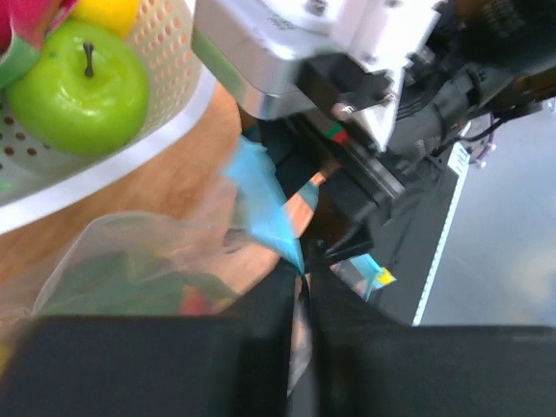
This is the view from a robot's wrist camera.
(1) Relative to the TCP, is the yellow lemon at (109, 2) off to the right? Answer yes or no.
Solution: No.
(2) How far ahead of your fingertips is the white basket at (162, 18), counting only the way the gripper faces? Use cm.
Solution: About 18.9 cm along the axis.
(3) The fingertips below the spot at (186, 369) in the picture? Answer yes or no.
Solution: No.
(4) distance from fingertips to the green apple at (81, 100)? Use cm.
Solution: I estimate 16.4 cm.
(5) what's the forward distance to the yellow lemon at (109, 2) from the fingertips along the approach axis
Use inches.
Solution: It's 6.5 in.
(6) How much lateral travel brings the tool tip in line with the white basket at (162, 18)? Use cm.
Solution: 10.1 cm to the left to line up with the white basket at (162, 18).
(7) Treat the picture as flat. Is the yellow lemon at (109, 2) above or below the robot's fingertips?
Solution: In the picture, the yellow lemon at (109, 2) is above the robot's fingertips.
